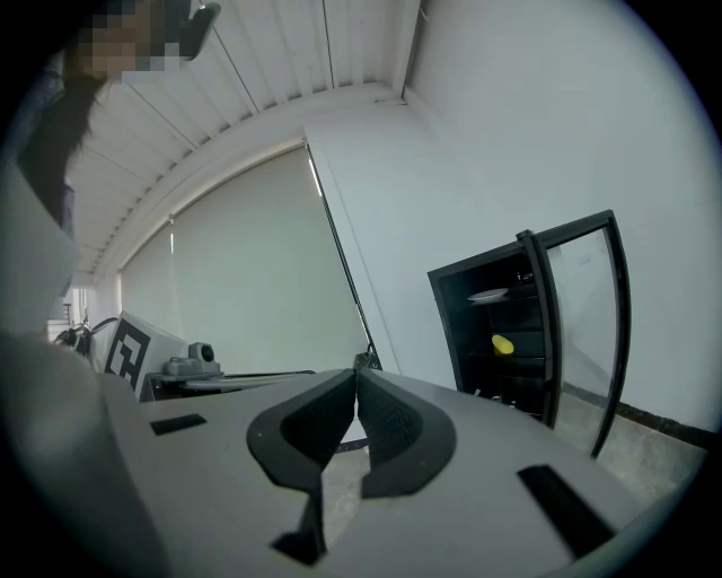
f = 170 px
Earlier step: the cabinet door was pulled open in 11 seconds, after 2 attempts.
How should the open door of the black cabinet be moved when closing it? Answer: Swing it shut slowly and gently, since its clear panel could crack if it slams.
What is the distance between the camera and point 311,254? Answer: Estimated at 1.26 m.
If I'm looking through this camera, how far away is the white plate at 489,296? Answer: Somewhere near 0.57 m.
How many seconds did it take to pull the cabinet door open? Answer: 11 seconds
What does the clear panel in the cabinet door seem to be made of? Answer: Glass or clear plastic
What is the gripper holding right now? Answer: Nothing
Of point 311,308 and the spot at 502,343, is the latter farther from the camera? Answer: No.
